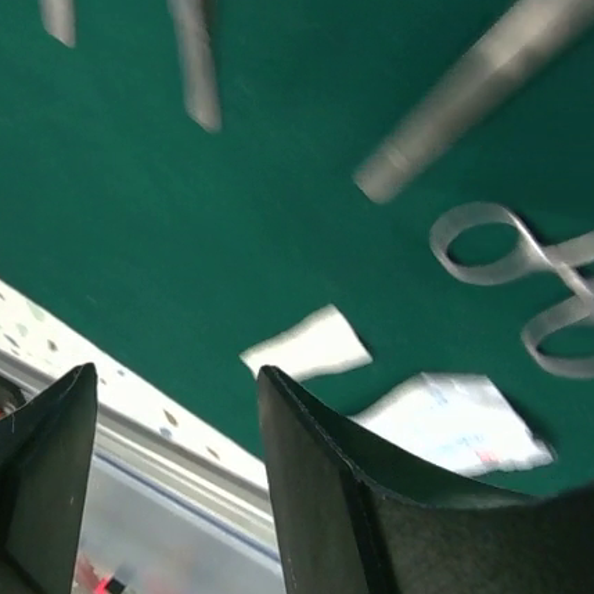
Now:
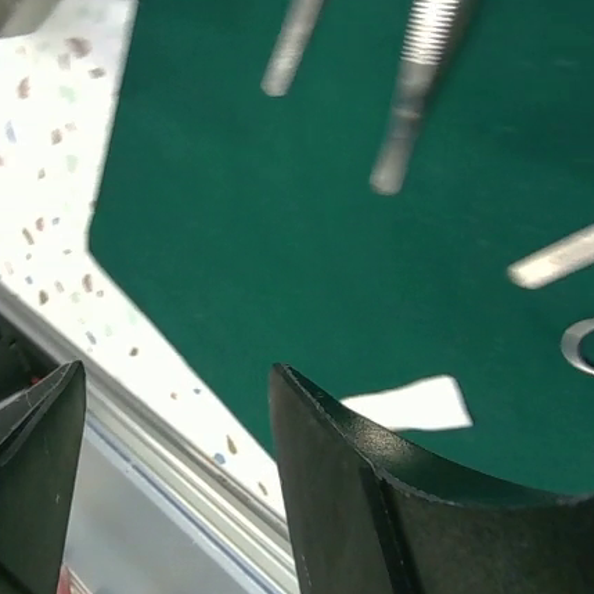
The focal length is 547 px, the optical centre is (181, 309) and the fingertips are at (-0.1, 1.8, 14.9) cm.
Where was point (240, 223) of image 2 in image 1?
[87, 193]
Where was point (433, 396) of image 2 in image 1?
[330, 335]
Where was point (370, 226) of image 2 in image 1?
[208, 167]
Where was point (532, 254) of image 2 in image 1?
[372, 162]
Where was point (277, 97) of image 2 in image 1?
[68, 46]
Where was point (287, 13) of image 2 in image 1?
out of view
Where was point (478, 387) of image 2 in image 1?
[364, 313]
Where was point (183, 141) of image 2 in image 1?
[3, 118]
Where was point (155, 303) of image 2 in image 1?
[48, 295]
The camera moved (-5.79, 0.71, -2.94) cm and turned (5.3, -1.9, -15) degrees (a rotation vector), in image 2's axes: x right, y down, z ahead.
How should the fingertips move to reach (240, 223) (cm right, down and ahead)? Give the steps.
In image 1: (87, 193)
Lens distortion: small
Corrected for the turn = (87, 193) rotated by (-5.3, 1.9, 15) degrees = (133, 227)
Shift in x = 133 − 240 = -107 px
Pixels from centre = 133 − 181 = -48 px
Depth = (focal length × move right − pixels from centre × move ahead) ÷ shift = (547 × (-5.79) − (-48) × (-2.94)) ÷ (-107) = (-3167.13 − 141.12) ÷ (-107) = -3308.25 ÷ (-107) = 30.9 cm
Right of the camera = (x − centre x) × depth ÷ focal length = (240 − 181) × 30.9 ÷ 547 = 3.3 cm
Down from the camera = (y − centre y) × depth ÷ focal length = (223 − 309) × 30.9 ÷ 547 = -4.9 cm
From the fingertips = (right, down, depth) − fingertips = (3.3, -4.9, 30.9) − (-0.1, 1.8, 14.9) = (3.4, -6.7, 16.0) cm
Between the fingers? no
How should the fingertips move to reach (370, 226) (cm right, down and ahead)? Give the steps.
In image 1: (208, 167)
Lens distortion: small
Corrected for the turn = (208, 167) rotated by (-5.3, 1.9, 15) degrees = (254, 233)
Shift in x = 254 − 370 = -116 px
Pixels from centre = 254 − 181 = 73 px
Depth = (focal length × move right − pixels from centre × move ahead) ÷ shift = (547 × (-5.79) − 73 × (-2.94)) ÷ (-116) = (-3167.13 − (-214.62)) ÷ (-116) = -2952.51 ÷ (-116) = 25.5 cm
Right of the camera = (x − centre x) × depth ÷ focal length = (370 − 181) × 25.5 ÷ 547 = 8.8 cm
Down from the camera = (y − centre y) × depth ÷ focal length = (226 − 309) × 25.5 ÷ 547 = -3.9 cm
From the fingertips = (right, down, depth) − fingertips = (8.8, -3.9, 25.5) − (-0.1, 1.8, 14.9) = (8.9, -5.7, 10.6) cm
Between the fingers? no
